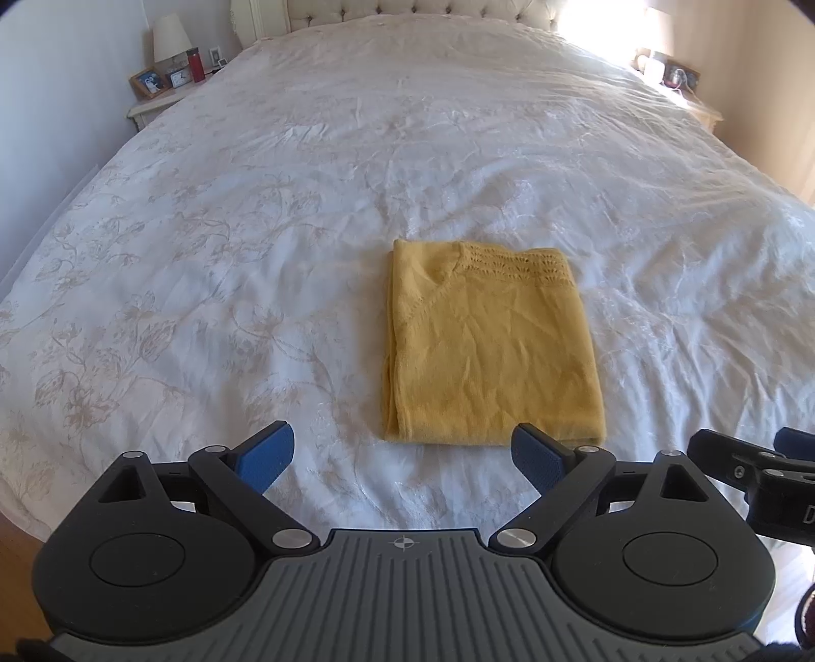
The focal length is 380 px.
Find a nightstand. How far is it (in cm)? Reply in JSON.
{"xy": [157, 102], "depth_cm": 123.2}
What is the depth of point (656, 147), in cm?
65.5
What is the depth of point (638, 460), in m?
0.293
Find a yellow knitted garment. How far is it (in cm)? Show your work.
Pixel: (491, 347)
Edge pixels: (386, 341), (593, 348)
Apparent size = √((593 − 386)² + (348 − 341)²) = 207 px
True size ≈ 20.5 cm
Depth = focal length × true size ÷ apparent size = 380 × 20.5 ÷ 207 = 37.6 cm
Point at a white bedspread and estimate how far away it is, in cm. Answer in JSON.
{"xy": [254, 229], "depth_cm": 49.1}
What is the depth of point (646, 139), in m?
0.679
